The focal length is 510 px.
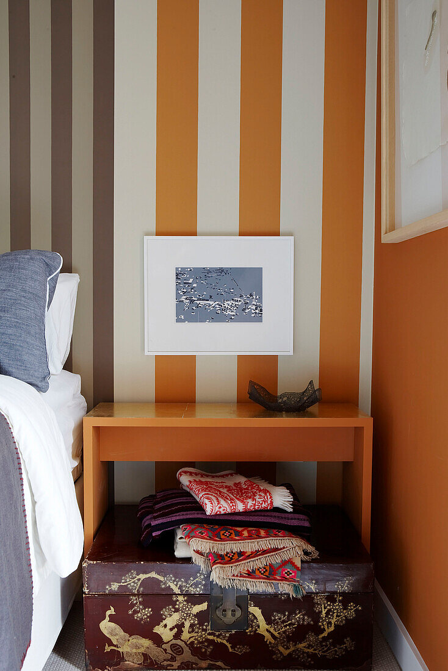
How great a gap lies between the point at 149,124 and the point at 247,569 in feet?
5.40

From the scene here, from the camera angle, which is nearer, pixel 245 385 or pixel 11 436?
pixel 11 436

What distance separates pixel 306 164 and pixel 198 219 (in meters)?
0.48

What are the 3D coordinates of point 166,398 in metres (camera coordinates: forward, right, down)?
(2.07, -0.23, 0.25)

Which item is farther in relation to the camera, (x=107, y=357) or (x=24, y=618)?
(x=107, y=357)

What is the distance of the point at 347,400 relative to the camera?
81.5 inches

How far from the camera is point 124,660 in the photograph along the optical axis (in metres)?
1.59

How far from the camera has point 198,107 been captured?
2.01 metres

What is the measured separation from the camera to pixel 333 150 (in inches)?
79.7

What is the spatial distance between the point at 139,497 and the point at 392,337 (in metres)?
1.18

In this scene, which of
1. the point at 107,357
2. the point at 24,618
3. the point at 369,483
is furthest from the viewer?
the point at 107,357

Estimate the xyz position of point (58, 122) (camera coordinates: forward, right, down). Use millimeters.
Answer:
(2029, -655, -843)

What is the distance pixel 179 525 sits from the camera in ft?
5.34

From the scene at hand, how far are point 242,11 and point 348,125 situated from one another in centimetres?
60

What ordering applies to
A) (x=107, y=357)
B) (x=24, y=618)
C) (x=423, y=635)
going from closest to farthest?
(x=24, y=618) → (x=423, y=635) → (x=107, y=357)

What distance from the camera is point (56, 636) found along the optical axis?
1.63 meters

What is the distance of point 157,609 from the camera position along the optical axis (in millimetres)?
1558

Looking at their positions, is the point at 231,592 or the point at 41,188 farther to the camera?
the point at 41,188

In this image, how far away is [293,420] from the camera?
67.1 inches

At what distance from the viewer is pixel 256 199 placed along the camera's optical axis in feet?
6.68

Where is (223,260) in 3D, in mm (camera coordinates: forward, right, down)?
(2025, -4, -295)

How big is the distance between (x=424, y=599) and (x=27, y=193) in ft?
6.52

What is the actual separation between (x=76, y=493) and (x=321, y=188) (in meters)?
1.47
